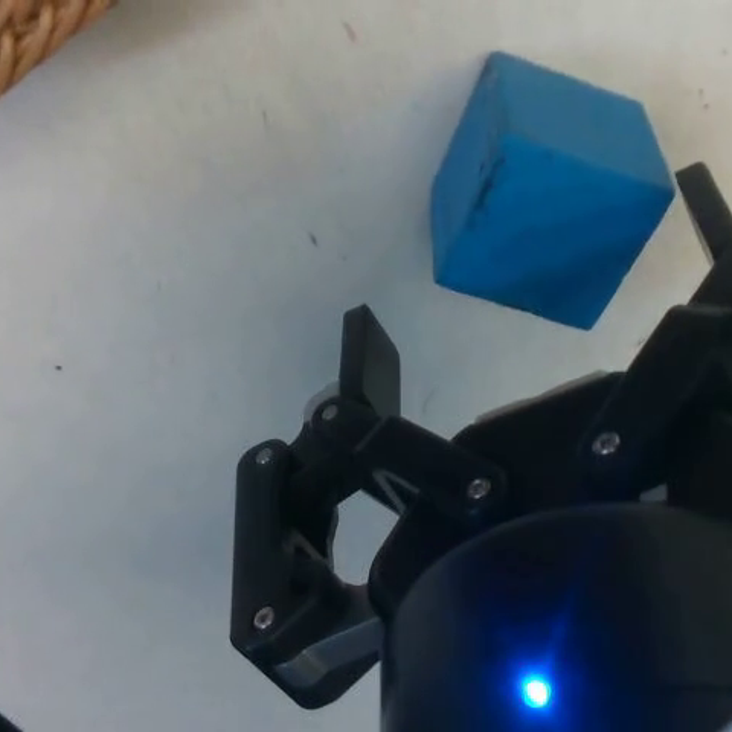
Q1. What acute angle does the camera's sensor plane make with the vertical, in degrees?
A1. 49 deg

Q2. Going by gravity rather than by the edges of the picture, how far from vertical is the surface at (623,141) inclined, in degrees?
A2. 1 deg

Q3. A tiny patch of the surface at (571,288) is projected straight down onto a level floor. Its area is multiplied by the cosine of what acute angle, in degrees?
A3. 1 deg

